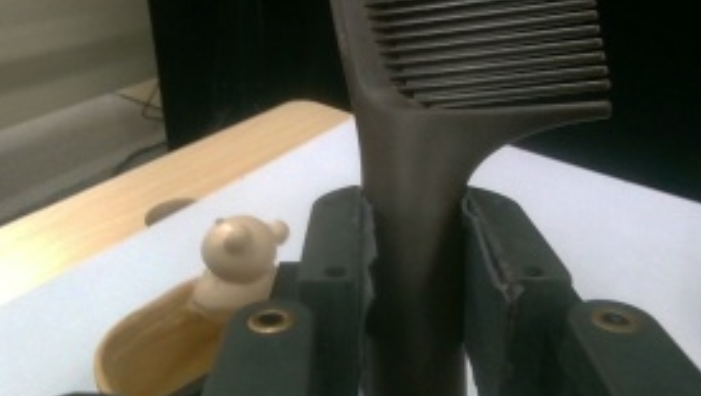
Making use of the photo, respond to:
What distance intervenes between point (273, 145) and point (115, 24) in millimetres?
1193

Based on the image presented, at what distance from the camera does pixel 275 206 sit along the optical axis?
393mm

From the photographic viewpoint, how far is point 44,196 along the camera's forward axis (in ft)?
5.00

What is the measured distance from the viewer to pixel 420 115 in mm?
86

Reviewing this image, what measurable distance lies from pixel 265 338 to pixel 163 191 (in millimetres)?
402

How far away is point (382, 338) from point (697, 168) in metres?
0.67

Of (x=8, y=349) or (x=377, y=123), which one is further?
(x=8, y=349)

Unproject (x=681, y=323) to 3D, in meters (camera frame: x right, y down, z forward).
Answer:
(0.196, 0.074, 0.320)

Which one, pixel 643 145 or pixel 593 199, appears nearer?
pixel 593 199

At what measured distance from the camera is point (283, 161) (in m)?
0.45

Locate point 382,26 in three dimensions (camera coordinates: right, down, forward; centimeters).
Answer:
(0.5, -2.8, 9.1)

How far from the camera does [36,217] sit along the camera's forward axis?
0.40 m

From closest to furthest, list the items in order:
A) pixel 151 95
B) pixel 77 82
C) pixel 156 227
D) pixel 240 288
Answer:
pixel 240 288 → pixel 156 227 → pixel 77 82 → pixel 151 95

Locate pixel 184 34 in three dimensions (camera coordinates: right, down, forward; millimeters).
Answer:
(-393, -387, 1306)

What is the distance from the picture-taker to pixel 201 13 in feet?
4.32

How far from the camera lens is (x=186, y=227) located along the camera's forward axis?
36.6cm

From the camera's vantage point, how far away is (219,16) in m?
1.35

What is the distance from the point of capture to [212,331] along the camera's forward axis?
0.22 m

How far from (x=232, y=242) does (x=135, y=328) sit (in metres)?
0.05

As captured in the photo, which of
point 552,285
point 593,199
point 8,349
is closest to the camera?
point 552,285

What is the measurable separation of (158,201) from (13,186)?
137.0 centimetres

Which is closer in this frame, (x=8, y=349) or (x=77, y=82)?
(x=8, y=349)

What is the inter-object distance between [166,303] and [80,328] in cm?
11.4
